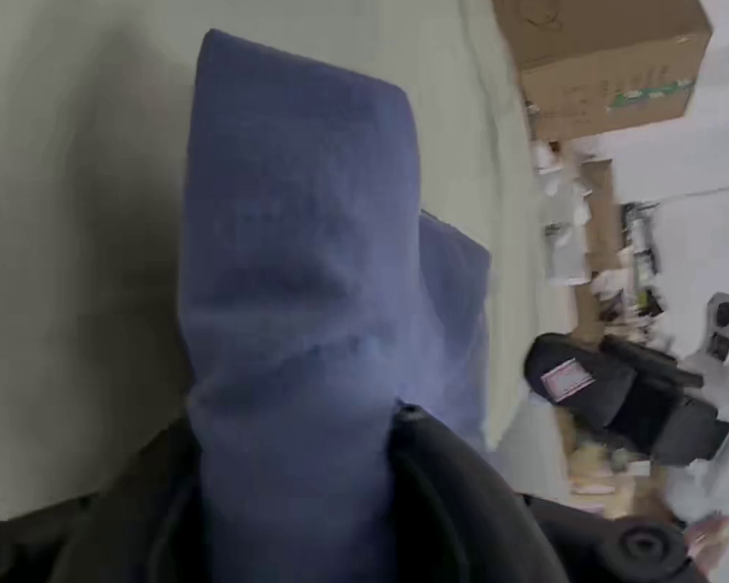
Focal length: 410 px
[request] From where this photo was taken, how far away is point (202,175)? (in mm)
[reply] It's 75 mm away.
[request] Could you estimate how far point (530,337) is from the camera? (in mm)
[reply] Roughly 540 mm.
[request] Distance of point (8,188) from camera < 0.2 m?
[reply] Yes.
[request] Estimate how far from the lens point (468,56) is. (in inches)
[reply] The camera is 16 in from point (468,56).
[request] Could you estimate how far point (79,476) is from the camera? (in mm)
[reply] That's 85 mm.
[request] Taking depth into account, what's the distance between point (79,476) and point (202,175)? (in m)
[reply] Close to 0.09 m.
